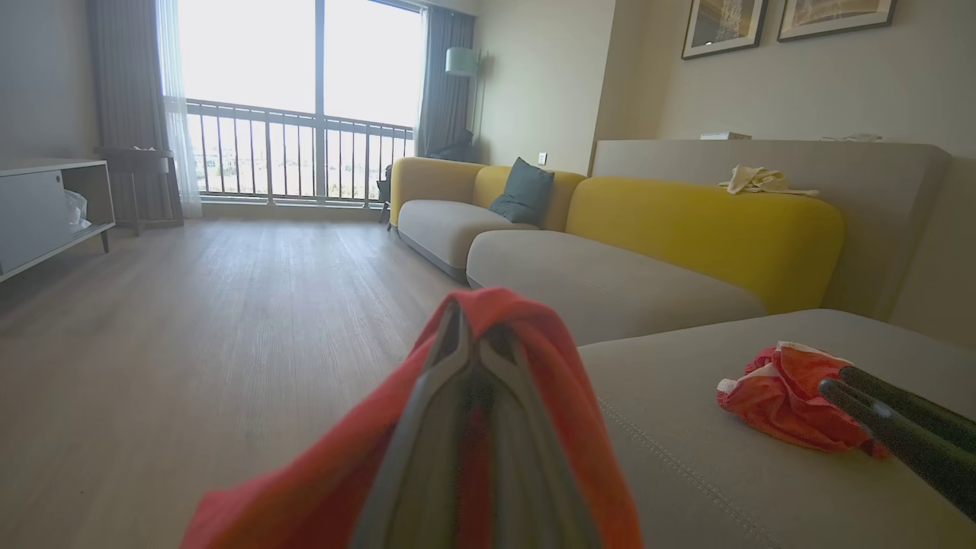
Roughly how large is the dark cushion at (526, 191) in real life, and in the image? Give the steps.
Actual span ≈ 31.4 cm
Edges: (512, 222), (538, 169)
Span in pixels = √((538 - 512)² + (222 - 169)²) = 59 px
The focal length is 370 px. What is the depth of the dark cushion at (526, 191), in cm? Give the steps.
Depth = focal length · actual span / span in pixels = 370 · 31.4 / 59 = 196.9 cm
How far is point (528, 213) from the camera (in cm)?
191.1
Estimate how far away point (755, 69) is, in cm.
155.5
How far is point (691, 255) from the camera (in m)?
1.28
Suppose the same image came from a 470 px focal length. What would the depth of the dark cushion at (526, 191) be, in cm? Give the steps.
Depth = focal length · actual span / span in pixels = 470 · 31.4 / 59 = 250.1 cm
